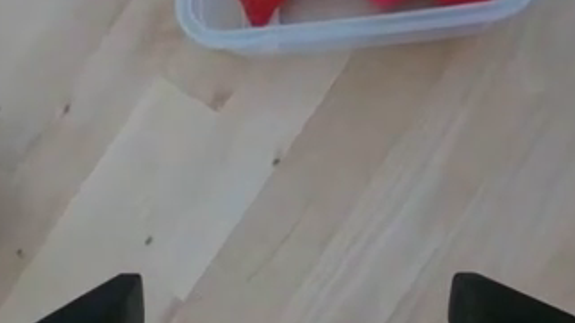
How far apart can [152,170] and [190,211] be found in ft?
0.11

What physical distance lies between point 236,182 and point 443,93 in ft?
0.40

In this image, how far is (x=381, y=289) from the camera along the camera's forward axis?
11.55 inches

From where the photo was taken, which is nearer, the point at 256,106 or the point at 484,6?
the point at 484,6

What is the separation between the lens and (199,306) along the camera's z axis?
1.009 ft

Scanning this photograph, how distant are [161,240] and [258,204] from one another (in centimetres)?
5.9

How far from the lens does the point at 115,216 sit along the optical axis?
330 mm

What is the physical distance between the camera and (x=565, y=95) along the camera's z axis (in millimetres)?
302

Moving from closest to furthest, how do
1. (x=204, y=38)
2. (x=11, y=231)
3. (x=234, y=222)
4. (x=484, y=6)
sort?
(x=484, y=6) → (x=204, y=38) → (x=234, y=222) → (x=11, y=231)

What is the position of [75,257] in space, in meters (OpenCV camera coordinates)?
(-0.124, 0.056, 0.327)

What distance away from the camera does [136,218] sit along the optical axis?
1.073ft

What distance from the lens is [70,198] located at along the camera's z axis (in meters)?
0.34

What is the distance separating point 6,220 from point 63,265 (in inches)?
1.97

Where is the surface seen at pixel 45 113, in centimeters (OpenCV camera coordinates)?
(-15.2, -3.0, 35.6)

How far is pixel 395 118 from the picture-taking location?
12.41 inches

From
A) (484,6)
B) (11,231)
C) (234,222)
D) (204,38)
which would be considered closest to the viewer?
(484,6)

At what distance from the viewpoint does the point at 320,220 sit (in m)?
0.31

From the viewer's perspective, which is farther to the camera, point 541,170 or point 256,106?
point 256,106

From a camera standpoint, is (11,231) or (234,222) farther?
(11,231)

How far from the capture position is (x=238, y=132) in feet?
1.08

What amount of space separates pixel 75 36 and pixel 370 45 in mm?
185

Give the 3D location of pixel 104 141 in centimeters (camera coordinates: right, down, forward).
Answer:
(-11.1, -1.2, 34.3)

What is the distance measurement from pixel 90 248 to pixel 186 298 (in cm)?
6.7
